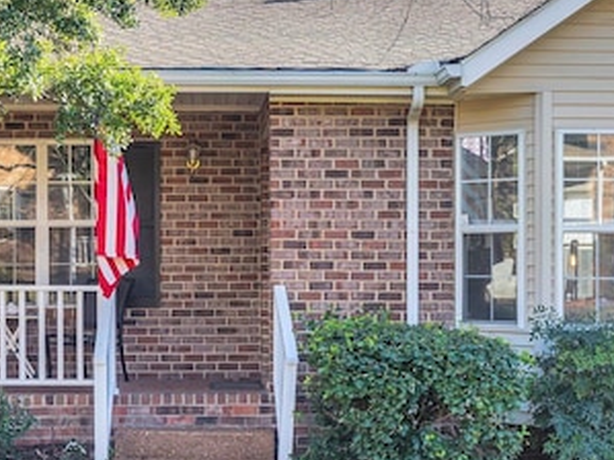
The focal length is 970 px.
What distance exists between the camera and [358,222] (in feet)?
25.6

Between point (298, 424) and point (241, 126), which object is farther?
point (241, 126)

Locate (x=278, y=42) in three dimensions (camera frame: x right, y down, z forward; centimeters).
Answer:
(-25, -164, 865)

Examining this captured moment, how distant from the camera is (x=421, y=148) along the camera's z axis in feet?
25.9

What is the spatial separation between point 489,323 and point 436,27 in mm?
3111

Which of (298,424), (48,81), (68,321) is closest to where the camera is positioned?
(48,81)

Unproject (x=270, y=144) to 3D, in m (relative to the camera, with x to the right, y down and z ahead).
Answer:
(-0.29, -0.67, 7.80)

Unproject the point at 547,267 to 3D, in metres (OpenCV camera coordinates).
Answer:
(1.81, 0.29, 7.36)

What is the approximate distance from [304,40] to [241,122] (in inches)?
40.2

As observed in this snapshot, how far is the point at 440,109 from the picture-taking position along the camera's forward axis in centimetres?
793

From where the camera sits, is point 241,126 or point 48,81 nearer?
point 48,81

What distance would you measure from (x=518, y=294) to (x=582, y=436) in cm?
148

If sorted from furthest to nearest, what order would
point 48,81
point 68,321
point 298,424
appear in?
1. point 68,321
2. point 298,424
3. point 48,81

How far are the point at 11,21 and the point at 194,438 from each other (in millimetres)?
3200

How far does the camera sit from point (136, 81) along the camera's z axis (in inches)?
254

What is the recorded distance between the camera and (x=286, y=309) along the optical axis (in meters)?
7.25

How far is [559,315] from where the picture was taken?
23.9 feet

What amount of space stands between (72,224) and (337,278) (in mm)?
2844

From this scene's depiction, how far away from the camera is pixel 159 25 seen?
9474mm

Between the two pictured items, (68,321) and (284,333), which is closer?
(284,333)

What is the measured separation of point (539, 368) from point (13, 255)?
4.97 meters

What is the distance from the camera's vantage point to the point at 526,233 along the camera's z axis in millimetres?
7537

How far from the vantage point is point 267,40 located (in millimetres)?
8729
